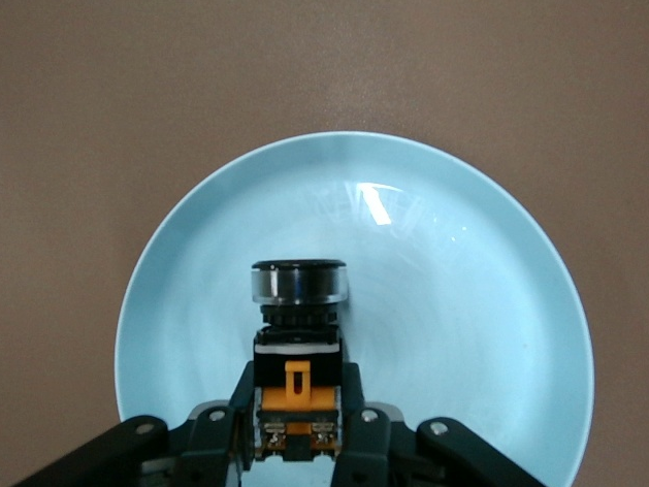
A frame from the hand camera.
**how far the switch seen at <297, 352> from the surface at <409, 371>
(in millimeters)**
~57 mm

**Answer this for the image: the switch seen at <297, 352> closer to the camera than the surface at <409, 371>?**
Yes

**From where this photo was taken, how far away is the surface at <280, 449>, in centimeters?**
~13.0 cm

